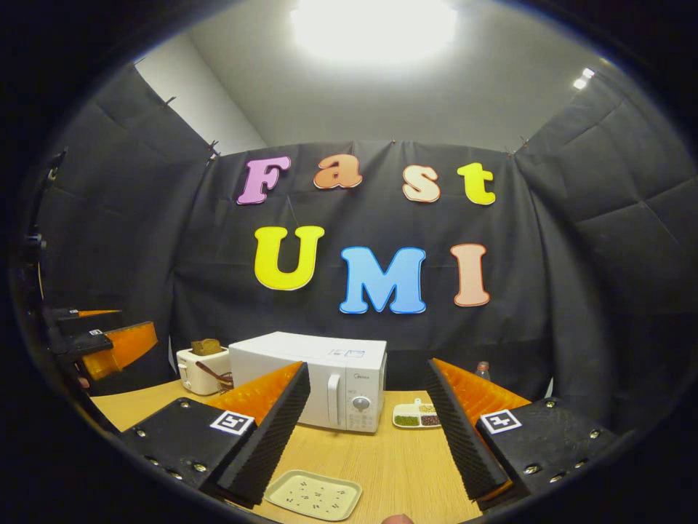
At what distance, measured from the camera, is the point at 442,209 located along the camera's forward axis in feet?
3.127

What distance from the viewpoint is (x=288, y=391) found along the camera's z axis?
4.19 inches

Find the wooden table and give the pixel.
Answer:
(382, 459)

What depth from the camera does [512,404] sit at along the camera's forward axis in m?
0.071

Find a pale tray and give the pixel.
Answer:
(313,494)

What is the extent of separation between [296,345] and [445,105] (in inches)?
94.45

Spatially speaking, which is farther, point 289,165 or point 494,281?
point 289,165

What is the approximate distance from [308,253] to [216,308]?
0.543 m

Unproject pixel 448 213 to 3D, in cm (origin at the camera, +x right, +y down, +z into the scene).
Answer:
(43.7, -24.6, 94.4)

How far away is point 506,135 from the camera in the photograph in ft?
5.474

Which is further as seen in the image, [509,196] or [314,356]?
[509,196]

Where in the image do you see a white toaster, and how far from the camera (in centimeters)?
(203, 364), 51.0 centimeters

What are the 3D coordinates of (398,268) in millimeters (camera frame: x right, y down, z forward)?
(196, 31, 905)

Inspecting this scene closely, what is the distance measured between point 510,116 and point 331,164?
1.940 m

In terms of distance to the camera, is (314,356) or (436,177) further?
(436,177)

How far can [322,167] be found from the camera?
1.096 m

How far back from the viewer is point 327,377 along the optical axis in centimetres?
45.3

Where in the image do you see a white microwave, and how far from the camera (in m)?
[319, 375], 0.457 m

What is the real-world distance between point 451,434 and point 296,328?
2.963 feet

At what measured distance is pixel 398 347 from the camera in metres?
0.827

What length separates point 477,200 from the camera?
944mm
